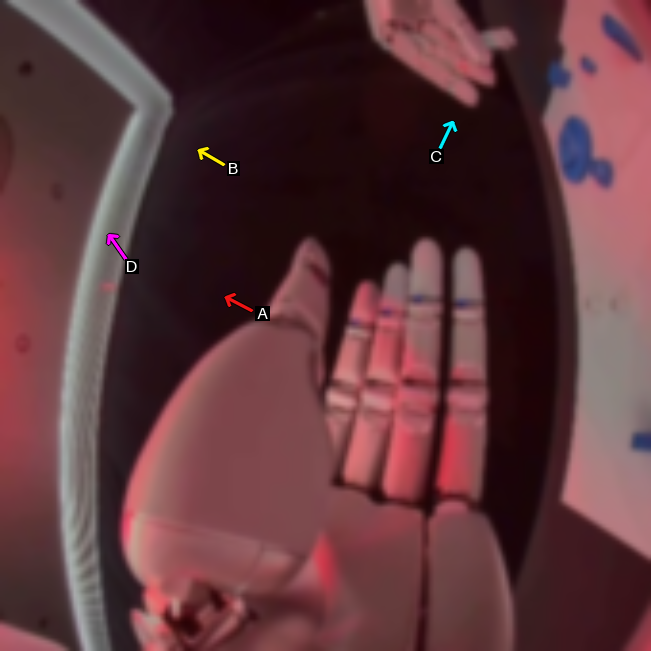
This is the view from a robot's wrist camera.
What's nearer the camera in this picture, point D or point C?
Point C
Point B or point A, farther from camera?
Point B
